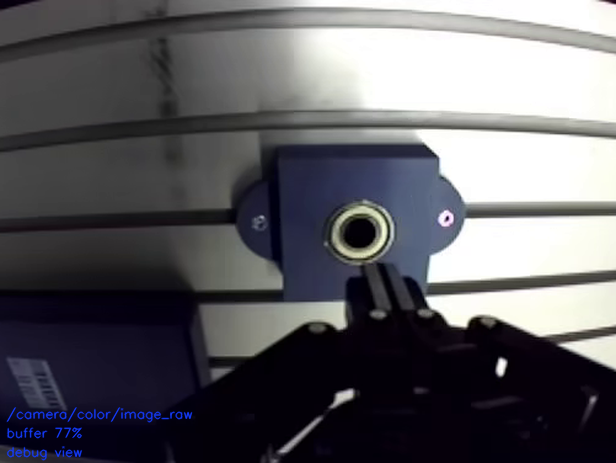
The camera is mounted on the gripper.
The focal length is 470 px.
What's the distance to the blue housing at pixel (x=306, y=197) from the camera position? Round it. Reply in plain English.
By my estimate, the blue housing at pixel (x=306, y=197) is 0.22 metres from the camera.
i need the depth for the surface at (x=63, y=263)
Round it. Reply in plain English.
The surface at (x=63, y=263) lies at roughly 0.25 metres from the camera.
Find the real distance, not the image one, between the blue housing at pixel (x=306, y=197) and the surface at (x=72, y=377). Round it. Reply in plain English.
Straight-line distance, the blue housing at pixel (x=306, y=197) to the surface at (x=72, y=377): 0.21 metres.
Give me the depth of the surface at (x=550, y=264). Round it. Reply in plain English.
The surface at (x=550, y=264) sits 0.27 metres from the camera.
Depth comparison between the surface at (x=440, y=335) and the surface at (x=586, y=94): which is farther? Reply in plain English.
Of the surface at (x=440, y=335) and the surface at (x=586, y=94), the camera is farther from the surface at (x=586, y=94).
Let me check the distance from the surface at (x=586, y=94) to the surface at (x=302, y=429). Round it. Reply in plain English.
Measured in 3D, the distance from the surface at (x=586, y=94) to the surface at (x=302, y=429) is 0.23 metres.
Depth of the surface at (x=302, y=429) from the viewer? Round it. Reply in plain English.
The surface at (x=302, y=429) appears at a camera distance of 0.12 metres.
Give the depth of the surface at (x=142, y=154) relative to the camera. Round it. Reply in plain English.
The surface at (x=142, y=154) has a depth from the camera of 0.23 metres.
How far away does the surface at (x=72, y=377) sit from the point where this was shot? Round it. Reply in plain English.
The surface at (x=72, y=377) has a depth from the camera of 0.28 metres.
